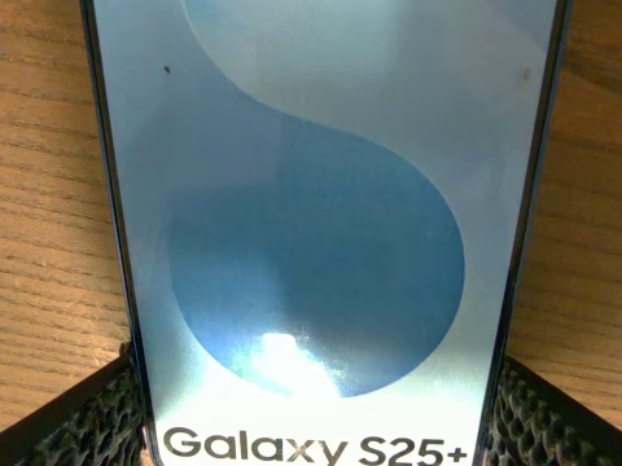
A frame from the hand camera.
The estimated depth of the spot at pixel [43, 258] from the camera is 8.8 cm.
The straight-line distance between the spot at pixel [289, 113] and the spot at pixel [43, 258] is 6.2 cm.
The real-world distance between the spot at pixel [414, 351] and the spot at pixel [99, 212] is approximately 6.8 cm.
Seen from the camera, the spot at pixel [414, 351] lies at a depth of 8.1 cm.
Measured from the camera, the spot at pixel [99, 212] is 8.4 cm away.
